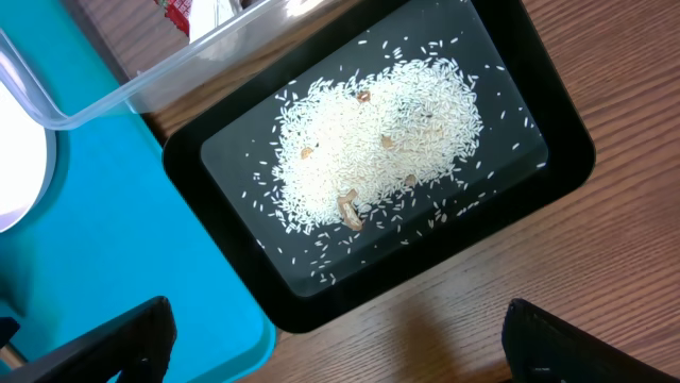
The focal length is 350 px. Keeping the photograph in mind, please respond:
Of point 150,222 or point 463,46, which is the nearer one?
point 463,46

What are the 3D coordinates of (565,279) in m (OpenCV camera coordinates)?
(0.201, 0.078, 0.301)

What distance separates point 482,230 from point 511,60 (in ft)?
0.433

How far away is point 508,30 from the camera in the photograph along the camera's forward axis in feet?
0.808

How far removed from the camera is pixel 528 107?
0.271 m

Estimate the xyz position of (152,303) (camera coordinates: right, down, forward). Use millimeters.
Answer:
(-47, 29, 87)

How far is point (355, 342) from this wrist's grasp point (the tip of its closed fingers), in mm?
257

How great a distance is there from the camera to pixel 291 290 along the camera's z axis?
316mm

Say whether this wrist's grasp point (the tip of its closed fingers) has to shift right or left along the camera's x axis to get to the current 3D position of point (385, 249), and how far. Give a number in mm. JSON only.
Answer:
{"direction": "right", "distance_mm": 42}

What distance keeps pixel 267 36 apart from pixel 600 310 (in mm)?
367

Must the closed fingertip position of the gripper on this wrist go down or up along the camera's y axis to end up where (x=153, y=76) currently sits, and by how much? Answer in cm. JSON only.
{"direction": "up", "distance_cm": 9.8}

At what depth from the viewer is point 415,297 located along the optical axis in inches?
12.33

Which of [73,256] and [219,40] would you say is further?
[73,256]

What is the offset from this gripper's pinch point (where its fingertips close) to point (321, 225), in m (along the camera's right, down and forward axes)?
(-0.013, -0.004, 0.206)

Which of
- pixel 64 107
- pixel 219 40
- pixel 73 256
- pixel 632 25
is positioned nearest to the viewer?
pixel 219 40

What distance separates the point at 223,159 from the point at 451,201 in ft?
0.644

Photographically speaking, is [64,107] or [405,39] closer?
[405,39]

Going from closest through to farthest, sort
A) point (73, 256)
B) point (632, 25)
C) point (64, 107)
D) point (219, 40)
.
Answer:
point (219, 40), point (632, 25), point (64, 107), point (73, 256)

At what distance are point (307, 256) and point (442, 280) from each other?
0.123m

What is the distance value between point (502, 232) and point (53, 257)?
41.4 cm

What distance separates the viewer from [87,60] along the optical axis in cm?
28.6

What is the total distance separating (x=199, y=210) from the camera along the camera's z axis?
27.5cm

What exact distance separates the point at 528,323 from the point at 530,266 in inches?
9.94

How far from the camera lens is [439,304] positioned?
1.028 feet

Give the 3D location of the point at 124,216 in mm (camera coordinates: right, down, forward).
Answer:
(-193, 24, 312)

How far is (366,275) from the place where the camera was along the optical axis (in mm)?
304

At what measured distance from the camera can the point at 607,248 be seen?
0.292 metres
